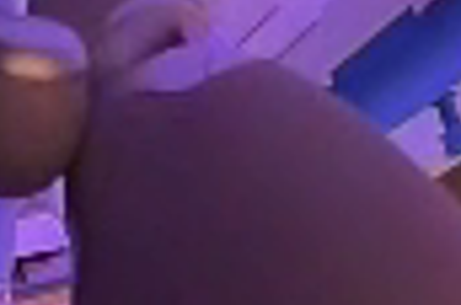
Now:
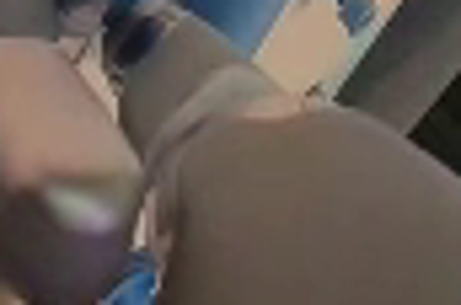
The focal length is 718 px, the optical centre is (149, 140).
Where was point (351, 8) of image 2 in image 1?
[453, 132]
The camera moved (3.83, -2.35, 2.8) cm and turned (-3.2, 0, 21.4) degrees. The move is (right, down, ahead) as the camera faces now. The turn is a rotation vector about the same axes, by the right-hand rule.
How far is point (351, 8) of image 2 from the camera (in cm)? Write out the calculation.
In image 1: (453, 132)
Lens distortion: too large to triangulate
Depth ~ 23.9 cm
